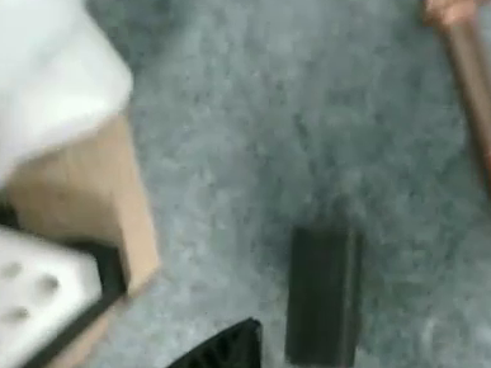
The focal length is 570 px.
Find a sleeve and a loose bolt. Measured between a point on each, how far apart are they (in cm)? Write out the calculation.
Sleeve: pixel (325, 296), depth ≈ 13.6 cm
Loose bolt: pixel (481, 116), depth ≈ 14.4 cm
Offset across the image ≈ 5.9 cm
Depth offset = 14.4 − 13.6 = 0.8 cm
Straight-line distance = √(offset across the image² + depth offset²) = √(5.9² + 0.8²) = 6.0 cm
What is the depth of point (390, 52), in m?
0.150
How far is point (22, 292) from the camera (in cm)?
12.2
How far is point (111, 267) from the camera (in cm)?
14.0
